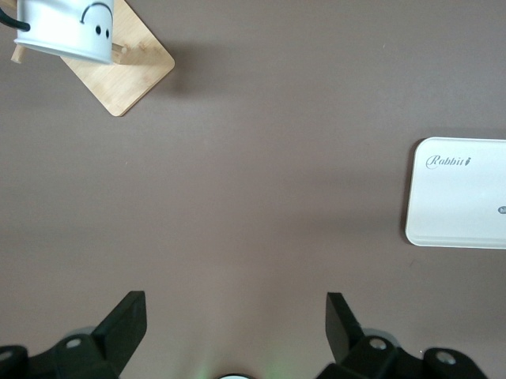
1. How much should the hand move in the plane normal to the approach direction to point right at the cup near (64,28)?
left by 17.9 cm, up by 21.3 cm
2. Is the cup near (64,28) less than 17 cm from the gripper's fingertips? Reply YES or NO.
NO
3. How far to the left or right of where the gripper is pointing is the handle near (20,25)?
left by 21.1 cm
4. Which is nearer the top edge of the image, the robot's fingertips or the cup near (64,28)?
the cup near (64,28)
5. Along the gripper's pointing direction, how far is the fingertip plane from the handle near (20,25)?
14.0 cm
